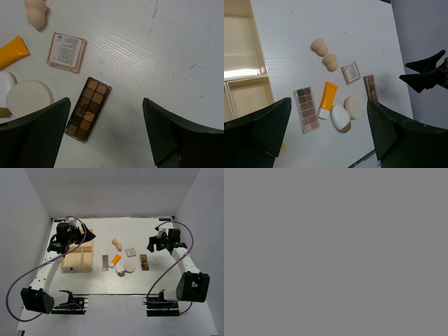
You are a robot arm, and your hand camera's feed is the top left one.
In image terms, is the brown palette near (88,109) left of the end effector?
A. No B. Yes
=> B.
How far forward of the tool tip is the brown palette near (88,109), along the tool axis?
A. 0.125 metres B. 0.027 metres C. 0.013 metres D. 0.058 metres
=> D.
